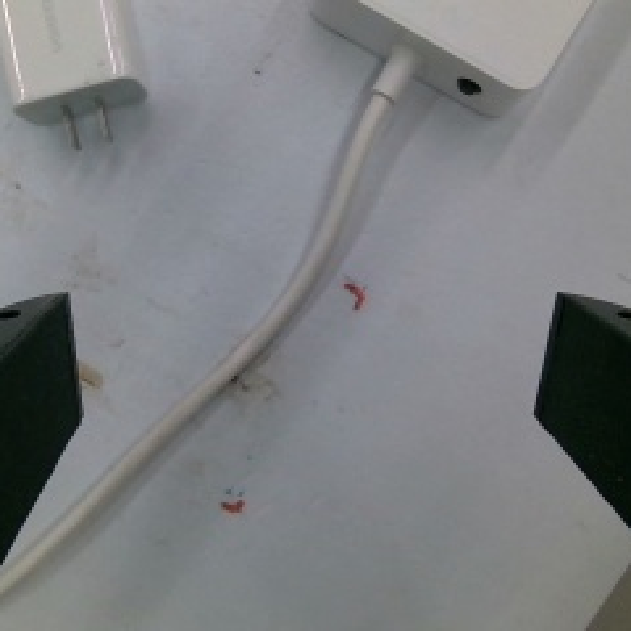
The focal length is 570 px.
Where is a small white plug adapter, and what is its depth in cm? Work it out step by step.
Position in the image: (67, 38)
Edge pixels: (7, 81), (138, 50)
Apparent span = √((138 - 7)² + (81 - 50)²) = 135 px
Actual span ≈ 4.7 cm
Depth = focal length × actual span / apparent span = 570 × 4.7 / 135 = 19.8 cm
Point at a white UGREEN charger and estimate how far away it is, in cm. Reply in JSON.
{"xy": [487, 46], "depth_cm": 18.5}
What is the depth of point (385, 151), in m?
0.218
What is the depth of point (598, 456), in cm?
9.1
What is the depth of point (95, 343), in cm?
23.1
